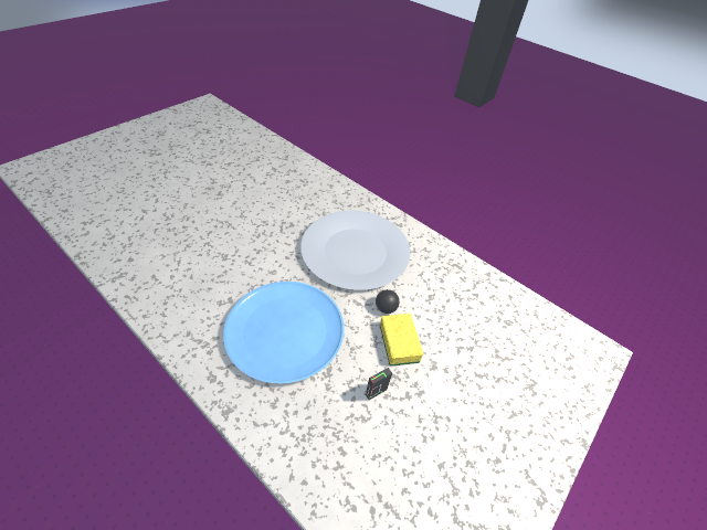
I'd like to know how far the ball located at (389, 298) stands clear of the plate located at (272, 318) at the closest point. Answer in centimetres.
6.8
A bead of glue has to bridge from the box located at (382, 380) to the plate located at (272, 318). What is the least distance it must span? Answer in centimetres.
7.7
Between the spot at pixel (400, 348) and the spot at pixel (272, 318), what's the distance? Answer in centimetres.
23.9
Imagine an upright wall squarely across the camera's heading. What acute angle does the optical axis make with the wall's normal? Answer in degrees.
48
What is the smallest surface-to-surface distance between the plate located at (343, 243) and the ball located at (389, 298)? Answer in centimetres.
1.8
